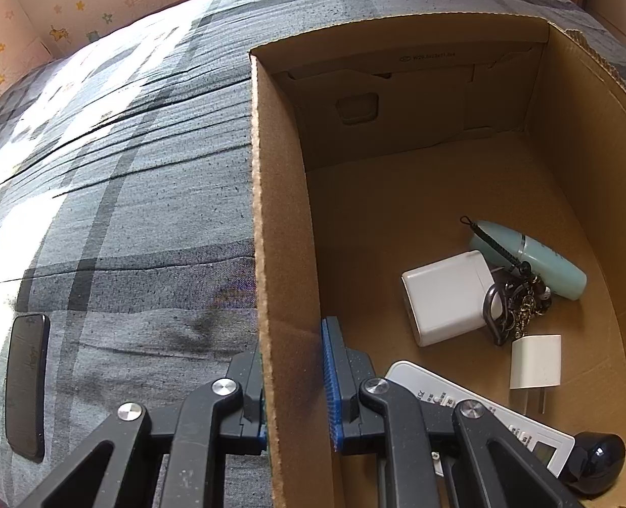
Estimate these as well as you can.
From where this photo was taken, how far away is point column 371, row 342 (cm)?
Point column 371, row 342 sits about 17.6 centimetres away.

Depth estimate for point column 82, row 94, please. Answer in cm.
It's about 47.2 centimetres away.

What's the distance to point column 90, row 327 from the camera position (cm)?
Around 21.1 centimetres.

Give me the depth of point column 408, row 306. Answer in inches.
6.5 inches or so.

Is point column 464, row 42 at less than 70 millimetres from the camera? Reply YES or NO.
NO

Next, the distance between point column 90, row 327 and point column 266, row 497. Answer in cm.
I'd say 19.5 centimetres.

